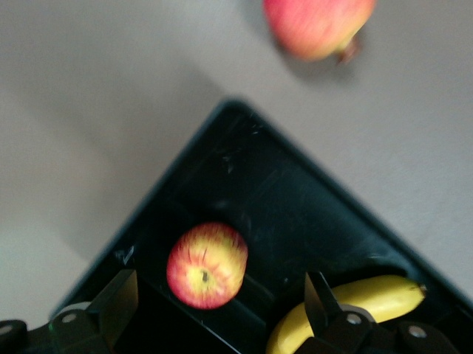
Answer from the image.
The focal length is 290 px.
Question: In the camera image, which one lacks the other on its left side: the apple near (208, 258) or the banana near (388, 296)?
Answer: the apple

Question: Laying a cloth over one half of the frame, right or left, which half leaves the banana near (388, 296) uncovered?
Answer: left

